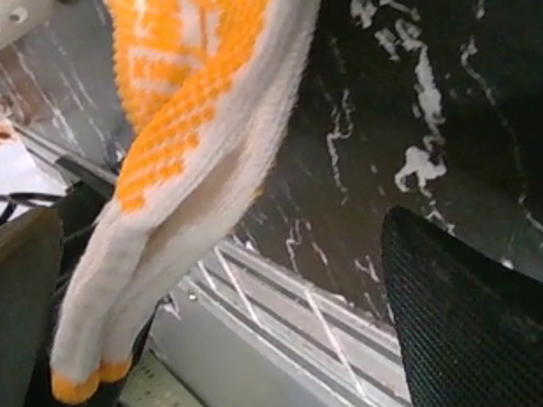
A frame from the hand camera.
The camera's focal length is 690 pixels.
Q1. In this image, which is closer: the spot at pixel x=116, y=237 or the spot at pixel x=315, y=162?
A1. Going with the spot at pixel x=116, y=237.

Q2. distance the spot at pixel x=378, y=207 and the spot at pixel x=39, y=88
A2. The distance is about 15.7 inches.

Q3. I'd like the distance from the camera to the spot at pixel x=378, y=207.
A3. Around 7.8 inches.

